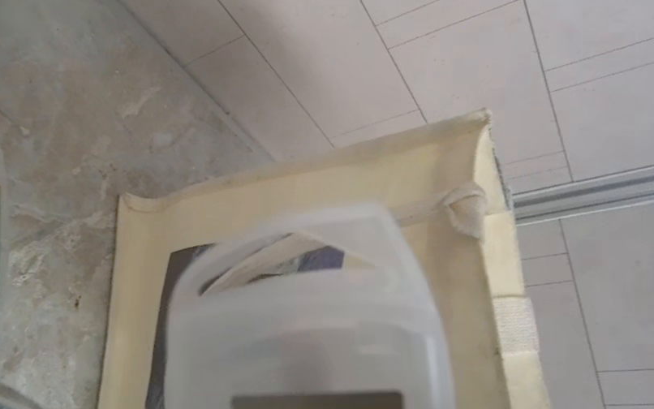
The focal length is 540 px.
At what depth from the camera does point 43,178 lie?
0.366m

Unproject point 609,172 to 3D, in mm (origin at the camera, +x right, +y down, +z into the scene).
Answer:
(348, -42, 811)

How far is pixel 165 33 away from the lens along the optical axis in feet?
1.793

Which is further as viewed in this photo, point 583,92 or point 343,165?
point 583,92

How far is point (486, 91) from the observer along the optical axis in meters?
0.672

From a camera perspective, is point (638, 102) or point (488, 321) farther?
point (638, 102)

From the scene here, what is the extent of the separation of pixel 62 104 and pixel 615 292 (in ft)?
2.551

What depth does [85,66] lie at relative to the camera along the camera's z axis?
0.425 m

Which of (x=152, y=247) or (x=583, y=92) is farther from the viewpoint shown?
(x=583, y=92)

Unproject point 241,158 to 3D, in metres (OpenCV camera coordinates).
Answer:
(-0.106, -0.051, 0.639)

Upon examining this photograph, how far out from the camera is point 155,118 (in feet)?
1.643

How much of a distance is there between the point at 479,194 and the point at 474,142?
0.063m

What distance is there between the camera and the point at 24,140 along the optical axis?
35.6 centimetres

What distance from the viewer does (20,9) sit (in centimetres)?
37.1

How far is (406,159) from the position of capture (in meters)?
0.363

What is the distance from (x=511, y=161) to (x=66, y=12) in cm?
58.2

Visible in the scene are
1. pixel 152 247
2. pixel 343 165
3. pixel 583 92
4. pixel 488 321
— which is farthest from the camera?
pixel 583 92

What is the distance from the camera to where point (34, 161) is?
0.361 m

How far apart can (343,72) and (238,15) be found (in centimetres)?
14.1

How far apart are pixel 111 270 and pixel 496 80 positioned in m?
0.465

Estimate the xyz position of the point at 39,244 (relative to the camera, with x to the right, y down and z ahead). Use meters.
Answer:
(-0.205, 0.028, 0.355)

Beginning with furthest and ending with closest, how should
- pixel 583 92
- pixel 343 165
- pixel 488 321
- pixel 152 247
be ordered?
1. pixel 583 92
2. pixel 152 247
3. pixel 343 165
4. pixel 488 321

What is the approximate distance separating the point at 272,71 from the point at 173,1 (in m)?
0.139
